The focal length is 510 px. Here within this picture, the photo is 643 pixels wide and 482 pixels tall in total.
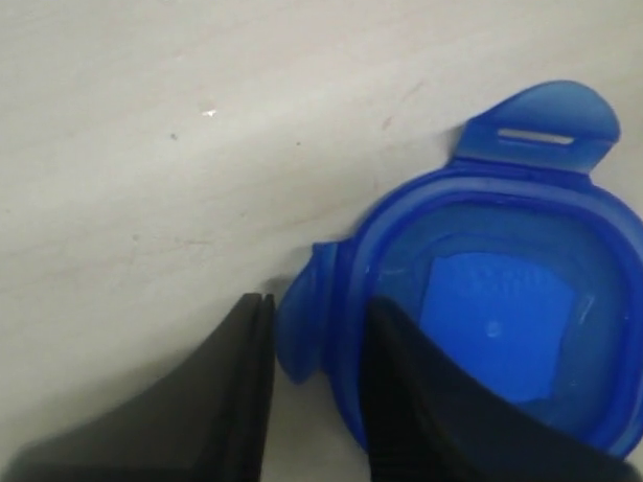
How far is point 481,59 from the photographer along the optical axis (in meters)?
0.125

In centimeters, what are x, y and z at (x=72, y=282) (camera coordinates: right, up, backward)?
(-6.3, -1.1, -13.2)

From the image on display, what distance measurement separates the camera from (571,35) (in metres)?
0.124

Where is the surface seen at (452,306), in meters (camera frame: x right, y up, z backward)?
(0.032, -0.016, -0.126)

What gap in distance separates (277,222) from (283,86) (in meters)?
0.034

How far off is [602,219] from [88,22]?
0.132 m

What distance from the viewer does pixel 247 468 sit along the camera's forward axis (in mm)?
90

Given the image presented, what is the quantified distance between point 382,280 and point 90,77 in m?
0.088

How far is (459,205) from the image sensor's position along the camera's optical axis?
124 mm

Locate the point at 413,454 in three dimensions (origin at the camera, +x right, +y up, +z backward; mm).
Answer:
(12, -29, -71)

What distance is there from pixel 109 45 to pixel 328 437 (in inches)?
4.44

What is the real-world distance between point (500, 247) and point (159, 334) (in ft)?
0.288

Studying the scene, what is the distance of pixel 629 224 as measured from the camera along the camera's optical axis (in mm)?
122

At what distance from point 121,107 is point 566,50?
0.360 ft

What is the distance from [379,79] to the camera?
0.413 feet

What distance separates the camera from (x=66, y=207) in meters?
0.130

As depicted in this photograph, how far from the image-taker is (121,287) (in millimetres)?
132

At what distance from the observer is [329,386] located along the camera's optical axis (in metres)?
0.134
